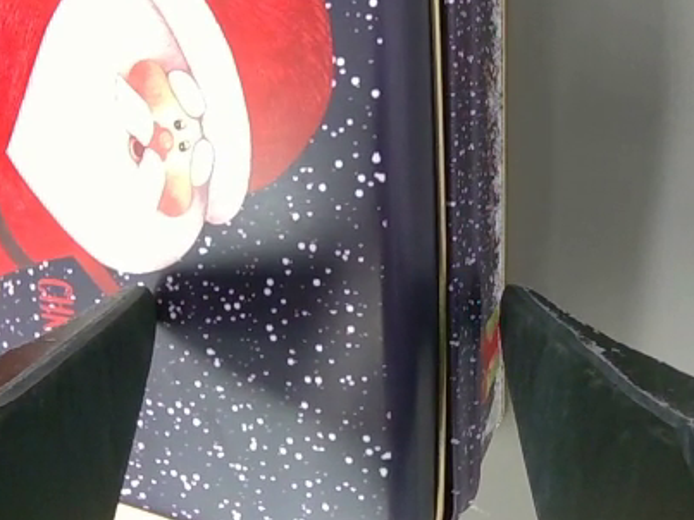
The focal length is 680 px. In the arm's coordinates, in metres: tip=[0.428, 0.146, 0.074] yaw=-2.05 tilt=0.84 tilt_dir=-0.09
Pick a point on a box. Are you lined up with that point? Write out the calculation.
Box: at (176, 38)
Spot straight below the gripper: (325, 300)
Error right in the image ≈ -0.025 m
Error up in the image ≈ 0.056 m
Image right, in the arm's axes = (cos(yaw), sin(yaw)) = (cos(-2.05), sin(-2.05)) = (-0.461, -0.887)
Image up, in the arm's axes = (-sin(yaw), cos(yaw)) = (0.887, -0.461)
Move = error right × image right + error up × image up = -0.025 × (-0.461, -0.887) + 0.056 × (0.887, -0.461) = (0.061, -0.004) m
New position = tip + move = (0.428, 0.146) + (0.061, -0.004) = (0.489, 0.142) m
Distance to move = √(0.061² + (-0.004)²) = 0.061 m
Lined up (within 0.02 m)? 0.061 ≥ 0.02, so no
